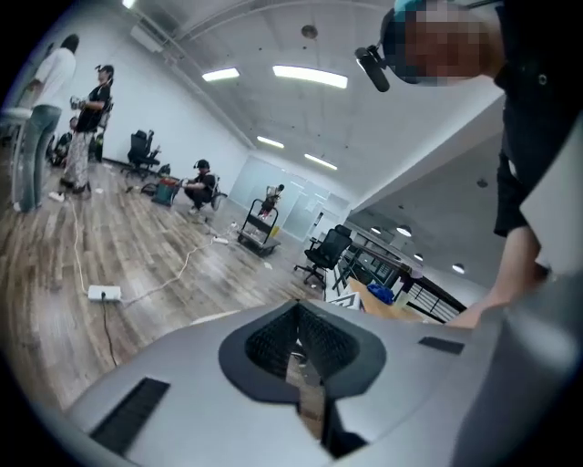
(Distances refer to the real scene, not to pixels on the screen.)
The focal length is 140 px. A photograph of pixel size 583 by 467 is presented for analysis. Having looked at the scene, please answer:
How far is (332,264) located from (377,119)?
133.72 inches

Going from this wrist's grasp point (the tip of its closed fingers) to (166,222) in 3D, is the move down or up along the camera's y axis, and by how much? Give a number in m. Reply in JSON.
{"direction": "up", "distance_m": 0.189}

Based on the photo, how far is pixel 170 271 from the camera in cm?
96.5

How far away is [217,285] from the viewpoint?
1176 millimetres

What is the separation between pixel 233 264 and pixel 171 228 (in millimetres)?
1033

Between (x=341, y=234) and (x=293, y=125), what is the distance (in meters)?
4.382

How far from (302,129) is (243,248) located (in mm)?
4599

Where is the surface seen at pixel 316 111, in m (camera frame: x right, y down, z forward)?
(0.641, -3.393, 3.131)

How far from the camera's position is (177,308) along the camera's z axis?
2.366 ft

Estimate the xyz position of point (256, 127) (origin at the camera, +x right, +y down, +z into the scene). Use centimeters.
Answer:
(-167.3, -466.1, 515.7)

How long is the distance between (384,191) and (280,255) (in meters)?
2.506

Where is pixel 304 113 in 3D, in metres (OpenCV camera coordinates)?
(0.330, -3.597, 3.418)

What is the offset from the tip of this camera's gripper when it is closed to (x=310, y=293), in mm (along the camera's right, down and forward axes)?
(241, 892, 1871)

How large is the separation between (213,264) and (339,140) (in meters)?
4.857

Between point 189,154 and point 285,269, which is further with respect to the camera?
point 189,154

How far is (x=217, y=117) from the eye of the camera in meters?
3.845

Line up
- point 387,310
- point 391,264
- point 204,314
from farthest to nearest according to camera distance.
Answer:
point 391,264 > point 204,314 > point 387,310

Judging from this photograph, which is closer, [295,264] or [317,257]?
[317,257]

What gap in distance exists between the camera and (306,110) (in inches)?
128.90

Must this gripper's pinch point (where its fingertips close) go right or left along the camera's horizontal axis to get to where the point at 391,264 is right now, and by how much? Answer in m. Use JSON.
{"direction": "right", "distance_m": 0.819}

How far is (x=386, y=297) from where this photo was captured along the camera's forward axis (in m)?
0.650

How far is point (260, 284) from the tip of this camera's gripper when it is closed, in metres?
1.649

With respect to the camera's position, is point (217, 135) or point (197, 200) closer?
point (197, 200)

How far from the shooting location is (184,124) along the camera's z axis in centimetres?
301.4

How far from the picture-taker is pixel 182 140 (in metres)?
3.305

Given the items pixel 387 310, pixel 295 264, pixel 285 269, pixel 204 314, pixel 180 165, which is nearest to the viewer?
pixel 387 310

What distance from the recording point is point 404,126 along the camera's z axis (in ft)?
6.667
